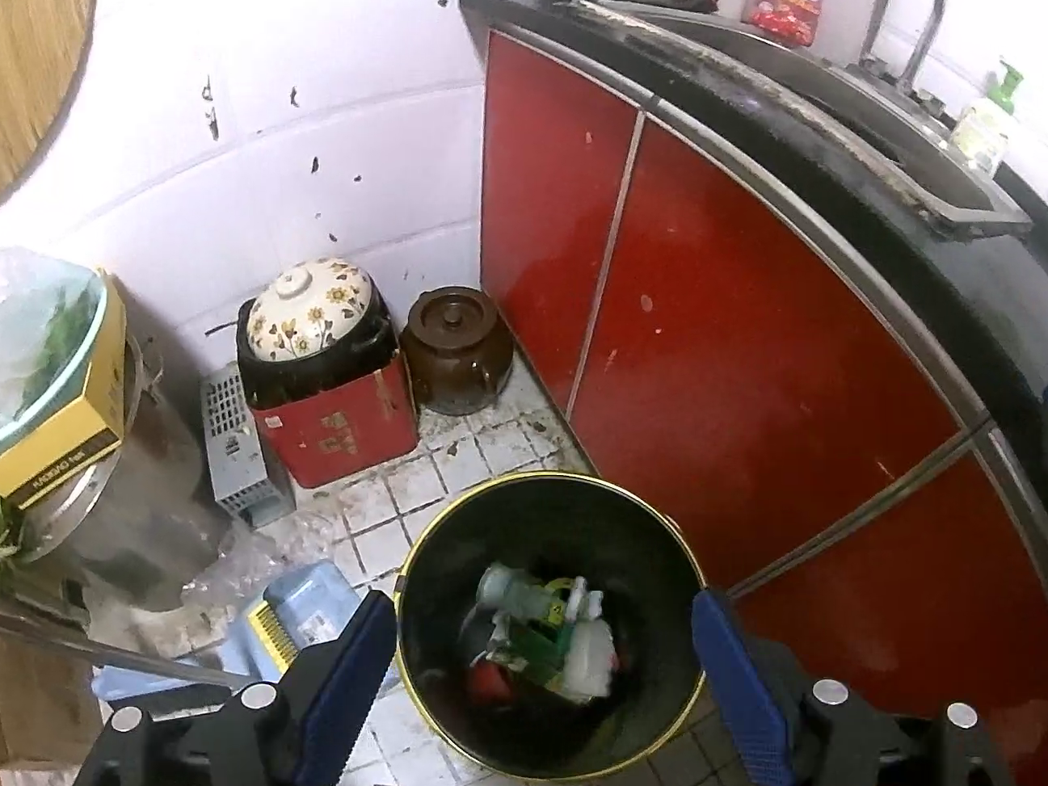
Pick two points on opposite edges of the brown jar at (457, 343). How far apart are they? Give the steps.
True span ≈ 25.6 cm
Edges: (444, 286), (474, 412)
Span in pixels = √((474 - 444)² + (412 - 286)²) = 130 px
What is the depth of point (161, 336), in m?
0.704
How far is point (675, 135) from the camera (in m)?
0.350
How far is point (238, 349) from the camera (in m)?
0.692
